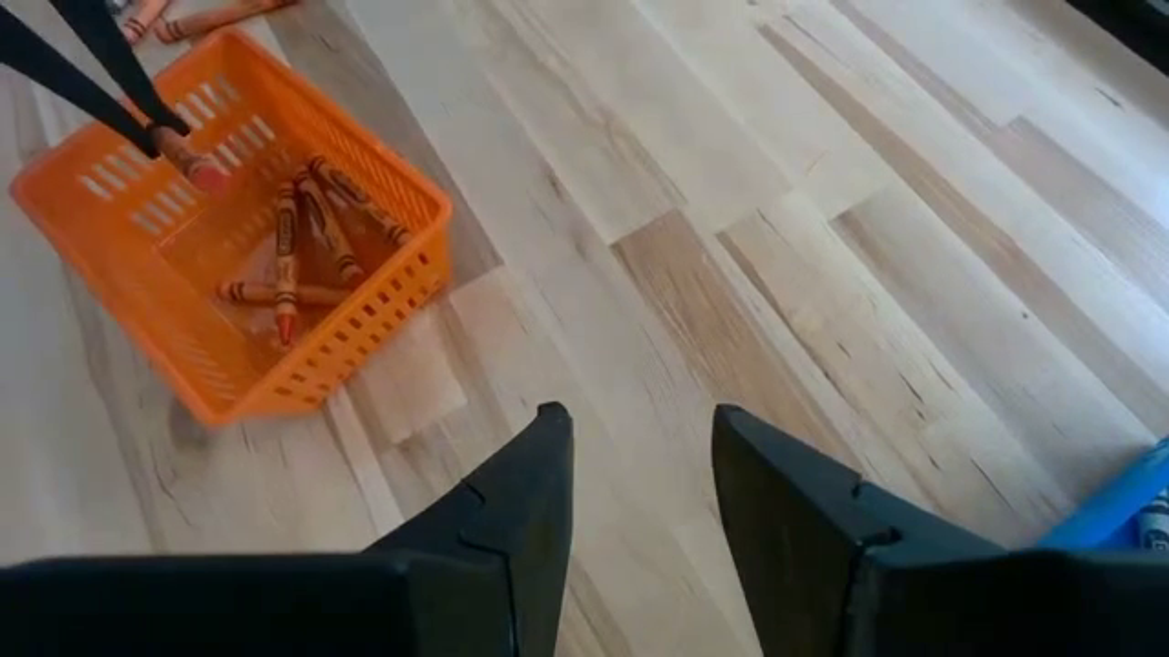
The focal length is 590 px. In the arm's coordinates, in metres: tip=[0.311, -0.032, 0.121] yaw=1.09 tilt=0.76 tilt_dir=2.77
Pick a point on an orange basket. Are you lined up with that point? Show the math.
Orange basket: pixel (152, 238)
Going straight down, the gripper lands at: (657, 506)
Error right in the picture ≈ -0.234 m
Error up in the picture ≈ 0.120 m
Picture right, in the arm's axes = (cos(yaw), sin(yaw)) = (cos(1.09), sin(1.09)) = (0.462, 0.887)
Picture up, in the arm's axes = (-sin(yaw), cos(yaw)) = (-0.887, 0.462)
Move = error right × picture right + error up × picture up = -0.234 × (0.462, 0.887) + 0.120 × (-0.887, 0.462) = (-0.215, -0.152) m
New position = tip + move = (0.311, -0.032) + (-0.215, -0.152) = (0.096, -0.184) m
Length of the move = √((-0.215)² + (-0.152)²) = 0.263 m
Lined up (within 0.02 m)? 0.263 ≥ 0.02, so no
